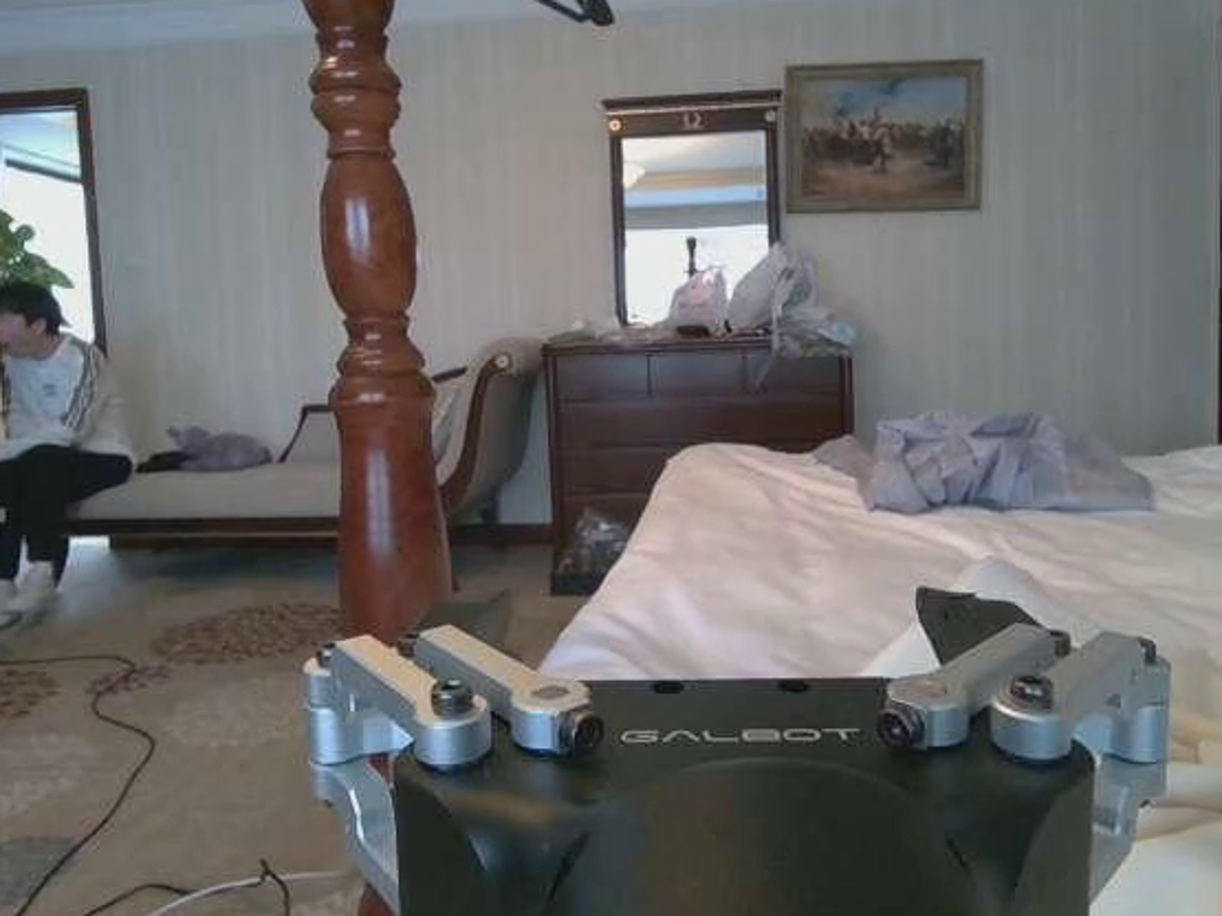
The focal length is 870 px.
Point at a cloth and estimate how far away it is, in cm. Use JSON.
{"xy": [62, 399], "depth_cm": 313.5}
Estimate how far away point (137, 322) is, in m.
3.969
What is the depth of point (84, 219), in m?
3.945
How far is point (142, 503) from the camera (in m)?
3.238
